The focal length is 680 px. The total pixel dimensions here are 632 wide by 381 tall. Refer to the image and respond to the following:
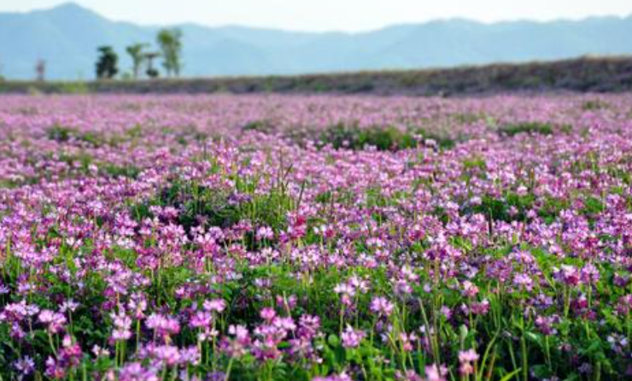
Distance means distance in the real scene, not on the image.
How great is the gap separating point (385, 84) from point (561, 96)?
17.0m

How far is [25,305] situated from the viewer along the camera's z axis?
403cm

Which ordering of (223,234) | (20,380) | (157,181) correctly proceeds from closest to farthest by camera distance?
(20,380), (223,234), (157,181)

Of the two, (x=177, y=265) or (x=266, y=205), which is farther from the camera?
(x=266, y=205)

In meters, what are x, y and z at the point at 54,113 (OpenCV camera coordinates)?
(-7.96, -2.35, 20.81)

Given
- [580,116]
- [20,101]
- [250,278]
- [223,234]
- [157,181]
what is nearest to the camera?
[250,278]

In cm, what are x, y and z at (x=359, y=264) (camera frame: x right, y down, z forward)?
(29, 49, 457)

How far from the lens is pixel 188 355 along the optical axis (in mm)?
3152

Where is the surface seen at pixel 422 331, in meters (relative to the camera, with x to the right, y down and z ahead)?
(0.58, 0.76, 3.70)

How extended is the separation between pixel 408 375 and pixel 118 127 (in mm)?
13493

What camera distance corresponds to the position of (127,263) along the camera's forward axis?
15.6 ft

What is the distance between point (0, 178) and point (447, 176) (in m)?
6.03

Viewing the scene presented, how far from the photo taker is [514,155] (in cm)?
909

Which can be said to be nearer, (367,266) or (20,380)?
(20,380)

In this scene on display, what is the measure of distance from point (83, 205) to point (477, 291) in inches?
156

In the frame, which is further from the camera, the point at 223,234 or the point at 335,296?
the point at 223,234

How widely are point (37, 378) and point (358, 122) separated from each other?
12125 millimetres

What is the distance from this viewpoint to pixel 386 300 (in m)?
3.79

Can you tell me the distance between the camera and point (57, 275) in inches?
177

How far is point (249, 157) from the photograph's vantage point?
8648 mm

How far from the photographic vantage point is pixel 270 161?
8359 millimetres

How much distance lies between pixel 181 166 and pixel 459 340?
4.75m

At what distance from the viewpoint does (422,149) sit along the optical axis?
10867mm
